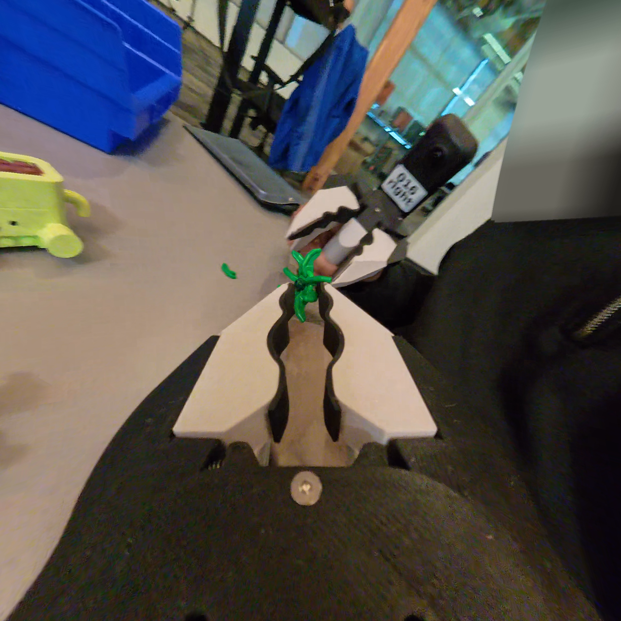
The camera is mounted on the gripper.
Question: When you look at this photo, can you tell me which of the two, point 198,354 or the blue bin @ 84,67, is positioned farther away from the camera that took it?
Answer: the blue bin @ 84,67

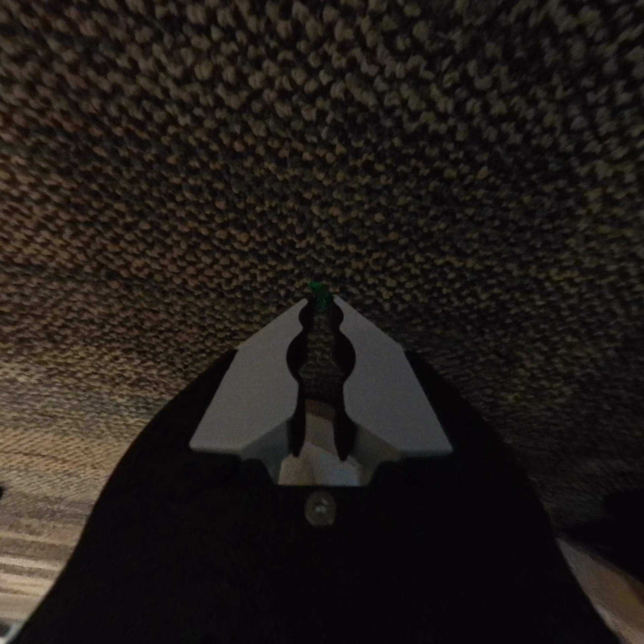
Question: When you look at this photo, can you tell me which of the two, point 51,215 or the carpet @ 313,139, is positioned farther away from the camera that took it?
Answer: point 51,215

